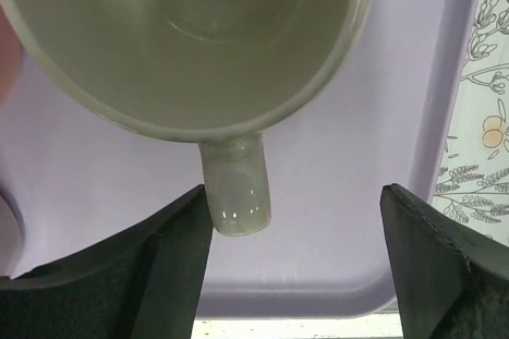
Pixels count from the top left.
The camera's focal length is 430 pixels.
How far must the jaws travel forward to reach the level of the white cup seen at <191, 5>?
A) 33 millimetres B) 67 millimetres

B

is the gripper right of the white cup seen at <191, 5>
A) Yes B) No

A

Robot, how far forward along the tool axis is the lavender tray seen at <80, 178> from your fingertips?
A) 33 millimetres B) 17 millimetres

A

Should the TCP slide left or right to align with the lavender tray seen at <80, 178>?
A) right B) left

B

